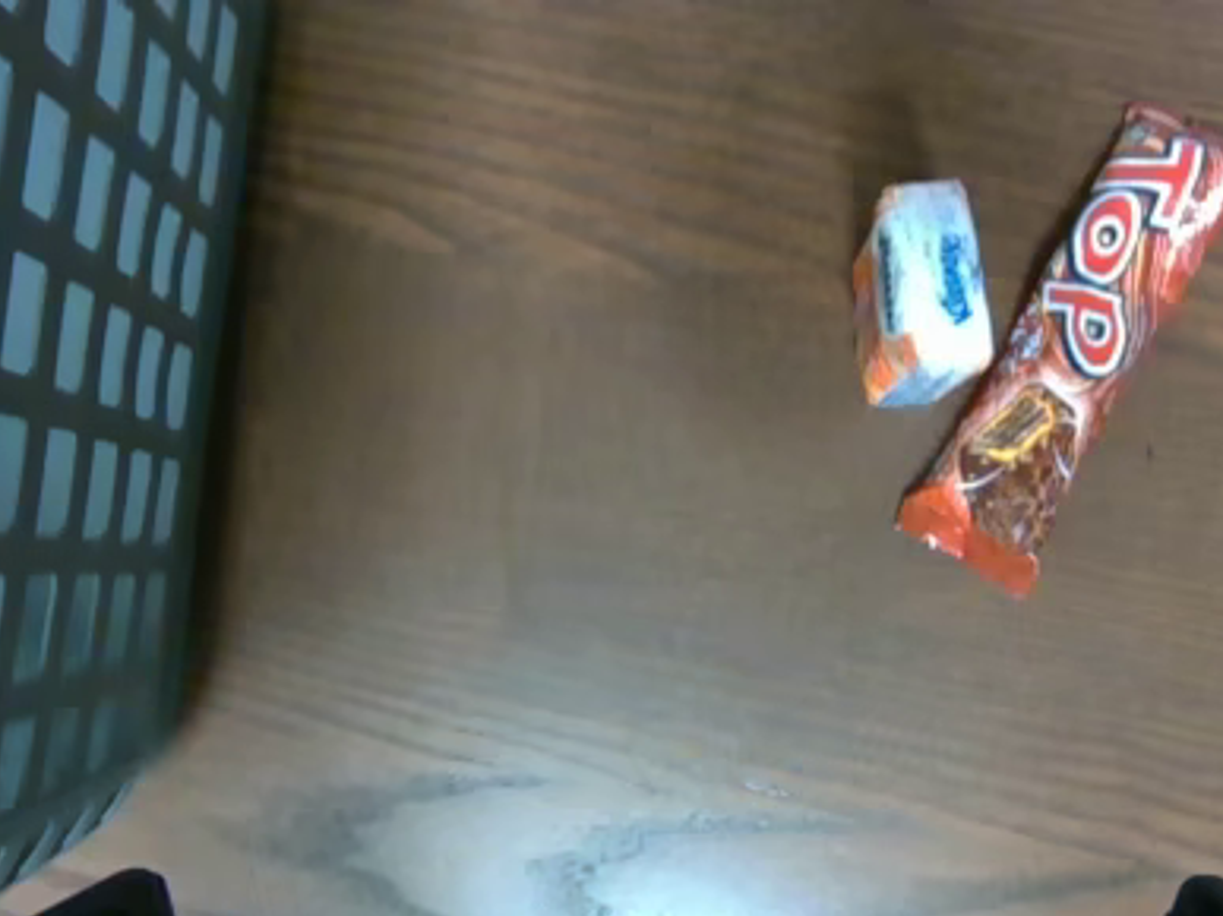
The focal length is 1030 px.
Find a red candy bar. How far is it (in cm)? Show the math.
Pixel: (1174, 178)
Opposite edges: (958, 558), (1203, 134)
Apparent size = sqrt((1203 - 958)^2 + (558 - 134)^2) = 490 px
Actual size: about 16.4 cm
Distance = focal length * actual size / apparent size = 1030 * 16.4 / 490 = 34.5 cm
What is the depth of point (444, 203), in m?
0.370
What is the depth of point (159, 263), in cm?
29.3
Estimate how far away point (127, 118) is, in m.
0.261
